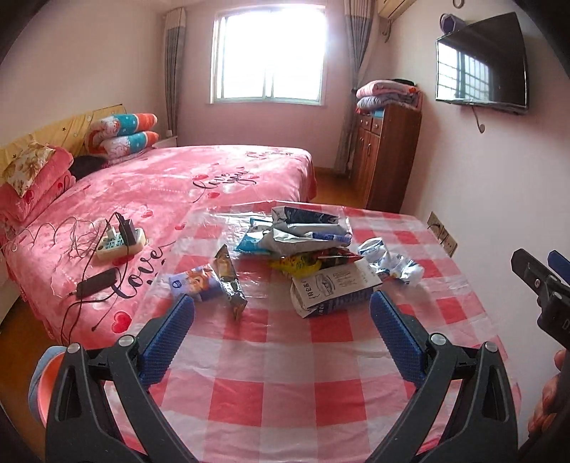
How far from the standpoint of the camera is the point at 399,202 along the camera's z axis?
1.59m

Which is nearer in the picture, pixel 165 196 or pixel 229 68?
pixel 165 196

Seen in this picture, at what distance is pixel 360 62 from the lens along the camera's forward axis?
1.77 meters

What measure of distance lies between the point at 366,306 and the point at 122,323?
45.0cm

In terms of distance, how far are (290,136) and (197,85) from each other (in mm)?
1460

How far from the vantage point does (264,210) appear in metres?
0.53

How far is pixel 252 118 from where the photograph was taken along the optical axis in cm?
243.6

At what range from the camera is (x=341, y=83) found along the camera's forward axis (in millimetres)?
2039

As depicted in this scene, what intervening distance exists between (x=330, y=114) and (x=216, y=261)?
249.3cm

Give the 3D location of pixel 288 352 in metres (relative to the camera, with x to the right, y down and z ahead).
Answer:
(0.008, 0.147, 0.240)

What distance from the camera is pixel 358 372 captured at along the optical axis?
8.33 inches

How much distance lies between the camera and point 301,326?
0.27m

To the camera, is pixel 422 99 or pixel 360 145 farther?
pixel 360 145

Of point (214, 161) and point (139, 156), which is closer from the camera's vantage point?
point (214, 161)

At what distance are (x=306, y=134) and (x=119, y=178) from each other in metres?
2.10

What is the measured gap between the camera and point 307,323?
0.911ft

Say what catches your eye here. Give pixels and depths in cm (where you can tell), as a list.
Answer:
- small blue box [196,283]: 29.6 cm
- wall TV [481,68]
- dark snack packet [230,281]: 32.6 cm
- power strip [118,244]: 52.1 cm
- yellow wrapper [294,264]: 32.5 cm
- red-and-white checked table [285,356]: 23.4 cm

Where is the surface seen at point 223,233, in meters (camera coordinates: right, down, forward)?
(-0.123, 0.001, 0.453)
